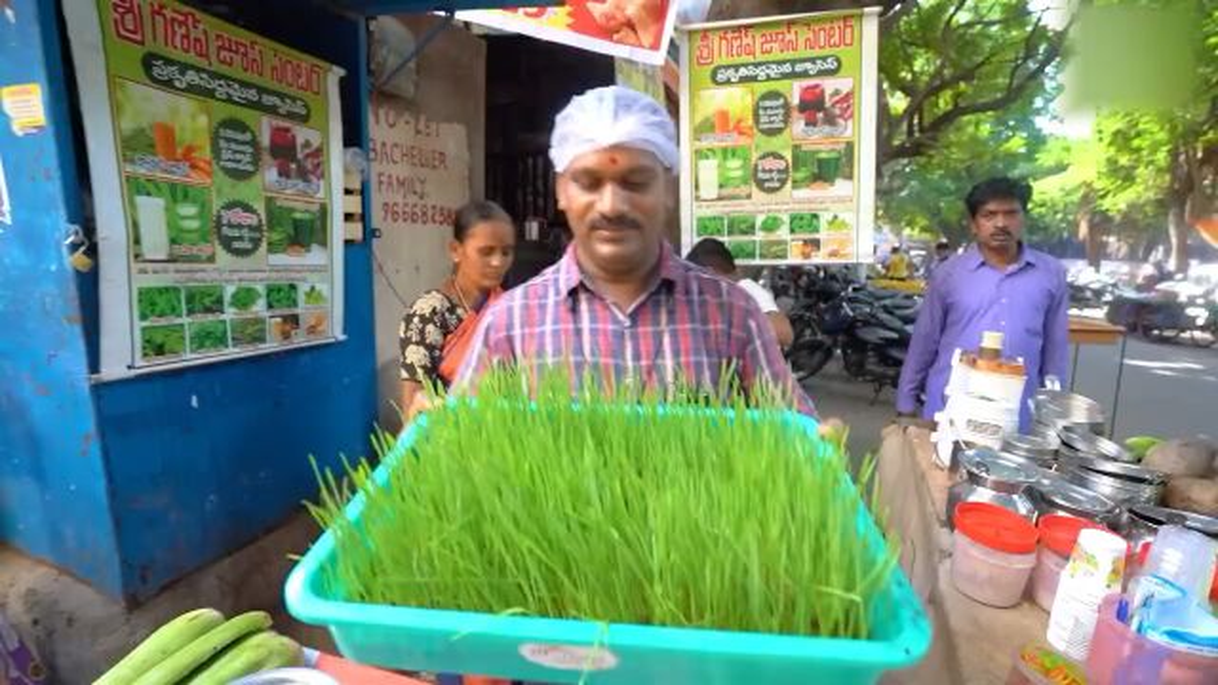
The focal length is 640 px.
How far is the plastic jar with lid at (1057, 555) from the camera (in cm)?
129.0
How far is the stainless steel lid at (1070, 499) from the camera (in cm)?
140.1
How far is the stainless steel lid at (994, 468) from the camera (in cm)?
148.8
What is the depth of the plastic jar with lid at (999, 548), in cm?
131.3
